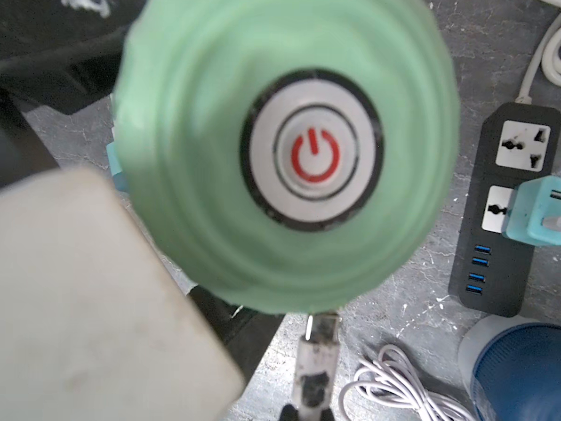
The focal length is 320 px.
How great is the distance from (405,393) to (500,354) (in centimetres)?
10.8

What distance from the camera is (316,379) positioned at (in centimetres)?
7.4

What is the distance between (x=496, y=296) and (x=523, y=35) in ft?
0.701

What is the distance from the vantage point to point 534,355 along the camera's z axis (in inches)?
6.77

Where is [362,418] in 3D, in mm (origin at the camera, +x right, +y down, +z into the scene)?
(78, 186, 282)

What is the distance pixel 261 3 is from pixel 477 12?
0.320 meters

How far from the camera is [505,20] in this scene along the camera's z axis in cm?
27.5

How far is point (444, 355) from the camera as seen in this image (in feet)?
0.873

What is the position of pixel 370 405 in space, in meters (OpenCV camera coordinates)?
(0.086, 0.174, 0.281)

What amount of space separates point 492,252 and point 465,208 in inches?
1.83

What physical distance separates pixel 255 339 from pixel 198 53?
0.087 metres

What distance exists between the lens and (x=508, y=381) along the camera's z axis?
0.568ft

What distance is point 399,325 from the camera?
280mm

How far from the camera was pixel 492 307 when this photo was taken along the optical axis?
0.764 ft

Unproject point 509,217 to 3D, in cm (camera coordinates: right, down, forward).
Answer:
(18.2, 0.5, 23.3)

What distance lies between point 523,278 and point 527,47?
0.617ft

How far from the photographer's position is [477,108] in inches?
10.86

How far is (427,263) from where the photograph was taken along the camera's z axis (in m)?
0.277
